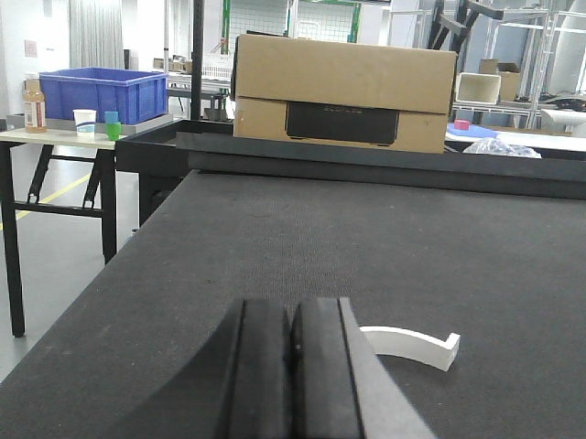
**Question:** Could you estimate how far the surface at [328, 382] is from the camera?
a) 0.081 metres
b) 0.050 metres
c) 0.130 metres
d) 0.031 metres
**Answer:** a)

**Question:** How far into the scene is the side table at [55, 137], counting from the camera?
a) 0.899 metres
b) 1.373 metres
c) 0.386 metres
d) 0.589 metres
**Answer:** b)

**Question:** Along the viewing direction, how far away is the surface at [405, 120]?
a) 1.545 metres
b) 0.964 metres
**Answer:** b)

**Question:** Which one is closer up, the surface at [346, 176] or the surface at [287, 331]?
a) the surface at [287, 331]
b) the surface at [346, 176]
**Answer:** a)

**Question:** hey which is further back, the surface at [14, 305] or the surface at [303, 391]
a) the surface at [14, 305]
b) the surface at [303, 391]
**Answer:** a)

**Question:** Please tell me the depth of the surface at [185, 425] as seen from the camera.
a) 0.070 metres
b) 0.025 metres
c) 0.015 metres
d) 0.042 metres
**Answer:** a)

